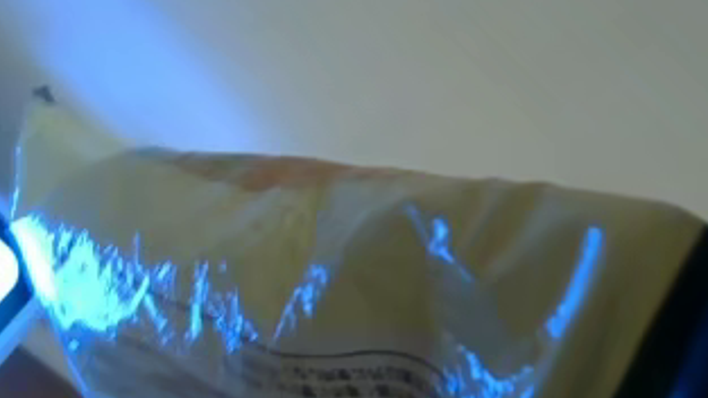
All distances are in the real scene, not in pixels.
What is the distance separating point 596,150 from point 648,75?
0.032m

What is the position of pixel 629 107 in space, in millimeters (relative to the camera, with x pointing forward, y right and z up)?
(250, 96, 32)

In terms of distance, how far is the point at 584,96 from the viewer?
0.821ft

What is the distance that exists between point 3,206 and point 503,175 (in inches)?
6.85

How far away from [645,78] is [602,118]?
0.020 metres

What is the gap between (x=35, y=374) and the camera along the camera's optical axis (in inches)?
13.63

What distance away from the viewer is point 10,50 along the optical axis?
0.265m

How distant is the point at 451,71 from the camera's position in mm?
252

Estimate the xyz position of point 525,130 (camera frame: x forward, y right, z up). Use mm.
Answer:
(261, 62, 24)

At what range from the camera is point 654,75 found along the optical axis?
243 mm

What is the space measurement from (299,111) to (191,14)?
0.156 feet

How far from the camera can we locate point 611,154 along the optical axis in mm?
261

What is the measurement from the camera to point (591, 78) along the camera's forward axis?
0.808 ft

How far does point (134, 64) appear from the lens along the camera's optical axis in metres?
0.263

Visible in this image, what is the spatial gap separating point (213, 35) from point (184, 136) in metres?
0.042

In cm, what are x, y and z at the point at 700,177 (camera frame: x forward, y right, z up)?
(26.2, 12.8, 0.8)

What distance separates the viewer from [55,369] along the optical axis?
1.159ft
